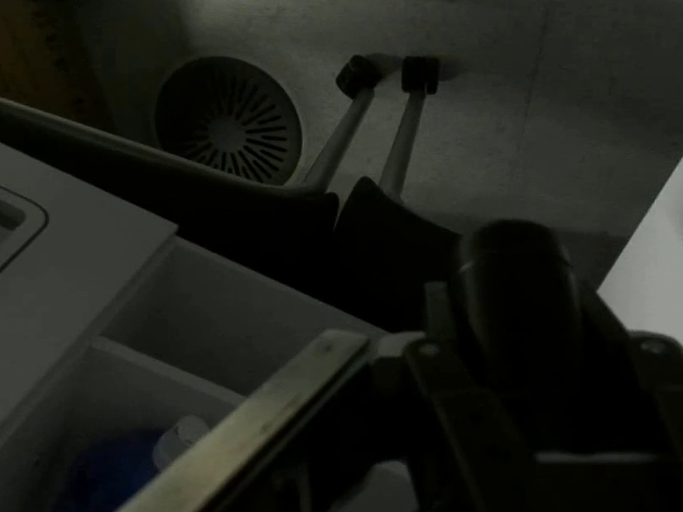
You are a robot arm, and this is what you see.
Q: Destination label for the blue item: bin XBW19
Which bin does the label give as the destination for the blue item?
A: Bin XBW19
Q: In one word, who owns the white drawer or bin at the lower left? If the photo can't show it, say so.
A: Unknown
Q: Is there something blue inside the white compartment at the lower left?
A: Yes, there is.
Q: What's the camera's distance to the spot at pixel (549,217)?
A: about 0.925 m
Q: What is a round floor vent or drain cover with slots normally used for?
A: It lets air or water pass through while keeping larger things out.
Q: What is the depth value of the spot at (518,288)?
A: about 0.141 m
